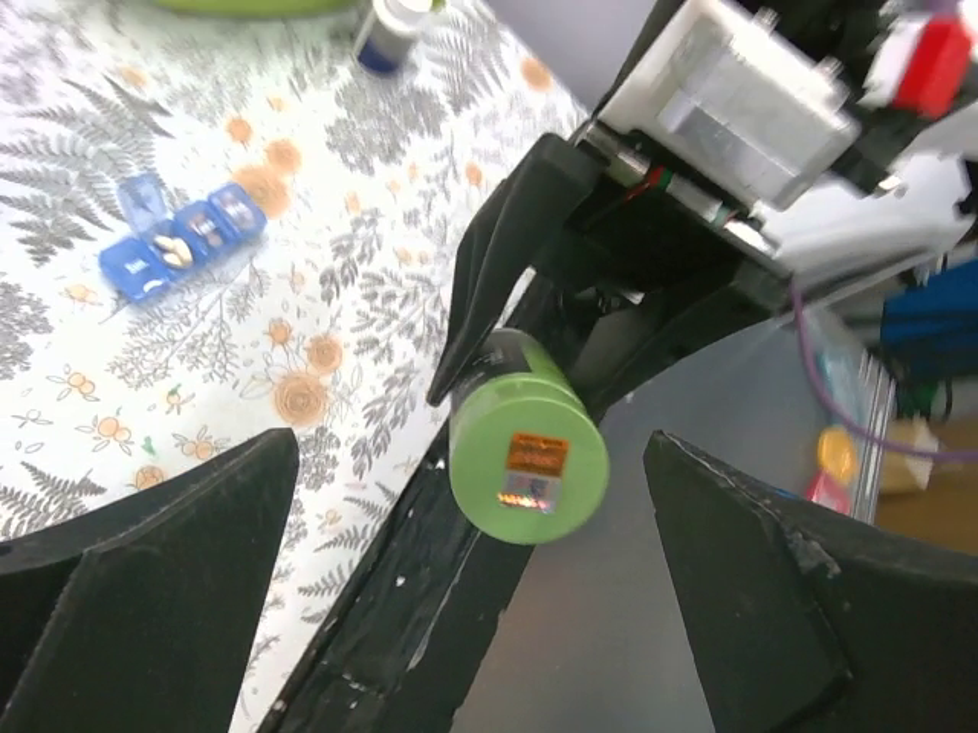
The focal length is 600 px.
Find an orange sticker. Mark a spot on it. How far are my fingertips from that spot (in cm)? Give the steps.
Where the fingertips would meet: pixel (471, 444), depth ~ 14.9 cm
Orange sticker: pixel (535, 454), depth ~ 18.6 cm
Forward = object depth - fingertip depth = 18.6 - 14.9 = 3.7 cm
Right of the fingertips ~ 1.9 cm
Down from the fingertips ~ 0.7 cm
Total distance = sqrt(forward**2 + right**2 + down**2) = sqrt(3.7**2 + 1.9**2 + 0.7**2) = 4.2 cm
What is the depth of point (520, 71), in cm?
66.7
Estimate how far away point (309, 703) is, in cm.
41.4
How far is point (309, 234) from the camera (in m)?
0.494
